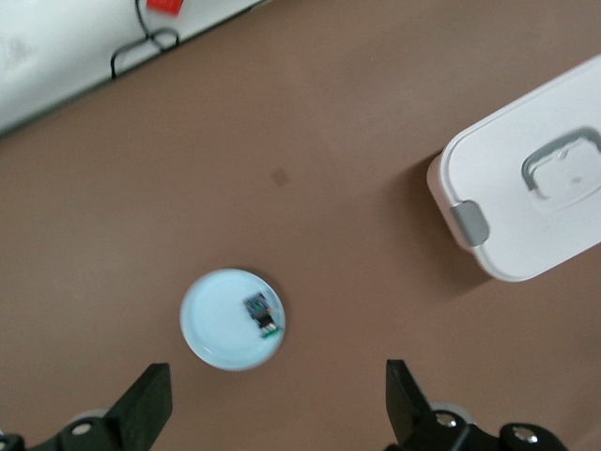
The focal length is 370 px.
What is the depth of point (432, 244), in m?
0.67
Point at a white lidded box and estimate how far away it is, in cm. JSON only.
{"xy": [526, 187], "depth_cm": 51.0}
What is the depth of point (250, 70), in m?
0.64
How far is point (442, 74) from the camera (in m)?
0.65
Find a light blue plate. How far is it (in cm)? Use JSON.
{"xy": [221, 319], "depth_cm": 67.5}
